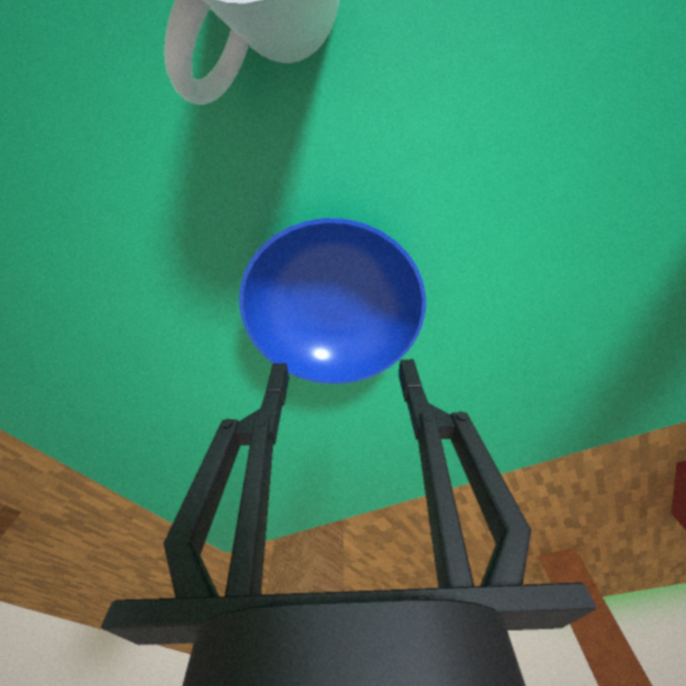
Q1. Where along the depth axis is the bowl at (332, 300), counting from the camera?
a: 13.0 centimetres
b: 27.7 centimetres
c: 124.8 centimetres
d: 58.8 centimetres
A1. b

Q2. How far away does the spot at pixel (671, 125) sit from the point where this was shot?
a: 32.0 centimetres
b: 20.6 centimetres
A2. b

Q3. From the camera's point of view, is the spot at pixel (32, 456) more than 94 centimetres away?
a: Yes
b: No
A3. a

Q4. Give me the depth of the spot at pixel (679, 431).
a: 153.5 centimetres
b: 70.9 centimetres
A4. a

Q5. In this picture, how far from the camera is the spot at pixel (558, 364)?
a: 32.5 centimetres
b: 61.9 centimetres
A5. a

Q6. At what distance from the camera does the spot at pixel (433, 288) appear?
a: 27.5 centimetres
b: 57.8 centimetres
A6. a

Q7. what is distance of the spot at pixel (674, 390) to the camera
a: 4.2 centimetres
b: 17.2 centimetres
c: 34.7 centimetres
d: 8.6 centimetres
A7. c

